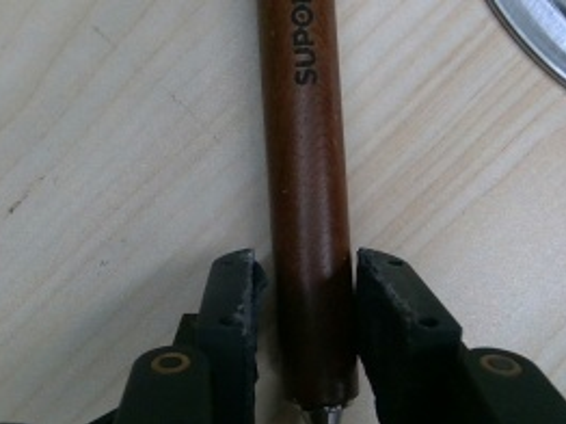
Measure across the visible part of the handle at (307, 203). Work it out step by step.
Physical size ≈ 1.5 cm
Opposite edges: (271, 206), (347, 201)
Apparent size = √((347 - 271)² + (206 - 201)²) = 76 px
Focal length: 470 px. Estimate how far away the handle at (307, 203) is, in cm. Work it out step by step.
Distance = focal length × physical size / apparent size = 470 × 1.5 / 76 = 9.3 cm
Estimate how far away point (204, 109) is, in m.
0.12
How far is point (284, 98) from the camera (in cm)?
10.4
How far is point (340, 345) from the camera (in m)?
0.09
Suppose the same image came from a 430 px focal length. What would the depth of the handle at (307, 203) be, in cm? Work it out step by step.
Distance = focal length × physical size / apparent size = 430 × 1.5 / 76 = 8.5 cm
